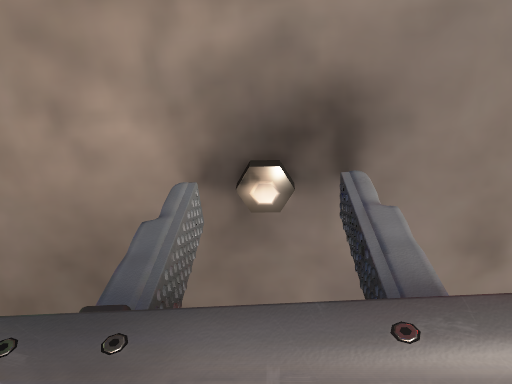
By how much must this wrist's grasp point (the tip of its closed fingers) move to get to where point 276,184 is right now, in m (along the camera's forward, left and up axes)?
(0.008, -0.003, 0.006)

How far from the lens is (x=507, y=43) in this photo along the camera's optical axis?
15.1cm

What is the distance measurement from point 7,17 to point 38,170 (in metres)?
0.06

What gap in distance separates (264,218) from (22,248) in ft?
0.41

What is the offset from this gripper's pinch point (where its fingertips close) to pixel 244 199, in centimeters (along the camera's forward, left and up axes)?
(1.4, 1.1, -0.1)

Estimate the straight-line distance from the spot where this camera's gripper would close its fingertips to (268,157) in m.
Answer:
0.02

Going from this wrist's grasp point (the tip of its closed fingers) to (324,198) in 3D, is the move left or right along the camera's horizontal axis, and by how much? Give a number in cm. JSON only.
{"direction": "right", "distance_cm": 2.6}

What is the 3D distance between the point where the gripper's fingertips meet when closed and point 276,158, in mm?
22

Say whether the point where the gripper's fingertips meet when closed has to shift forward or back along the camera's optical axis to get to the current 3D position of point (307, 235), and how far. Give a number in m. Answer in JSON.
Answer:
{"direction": "forward", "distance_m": 0.031}

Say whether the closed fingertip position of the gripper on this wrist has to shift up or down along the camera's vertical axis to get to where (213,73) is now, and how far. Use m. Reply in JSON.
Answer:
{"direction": "up", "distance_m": 0.050}

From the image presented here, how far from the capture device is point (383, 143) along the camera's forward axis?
0.17 metres

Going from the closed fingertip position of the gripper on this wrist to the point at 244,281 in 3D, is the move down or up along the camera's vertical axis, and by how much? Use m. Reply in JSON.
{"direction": "down", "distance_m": 0.044}

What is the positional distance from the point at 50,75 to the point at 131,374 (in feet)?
0.46

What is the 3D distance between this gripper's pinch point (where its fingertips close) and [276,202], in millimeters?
12

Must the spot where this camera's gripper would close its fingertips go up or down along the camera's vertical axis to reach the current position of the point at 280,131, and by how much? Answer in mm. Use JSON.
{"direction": "up", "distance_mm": 28}

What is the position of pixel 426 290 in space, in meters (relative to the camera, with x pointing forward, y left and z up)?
(0.093, -0.040, -0.023)

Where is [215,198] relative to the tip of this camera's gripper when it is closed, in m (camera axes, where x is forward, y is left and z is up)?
(0.023, 0.024, 0.000)

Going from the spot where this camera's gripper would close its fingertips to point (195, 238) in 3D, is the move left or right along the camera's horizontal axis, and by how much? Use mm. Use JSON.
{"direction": "left", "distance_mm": 28}

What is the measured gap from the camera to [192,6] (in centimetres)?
15.0

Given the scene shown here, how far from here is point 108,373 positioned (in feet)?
0.21
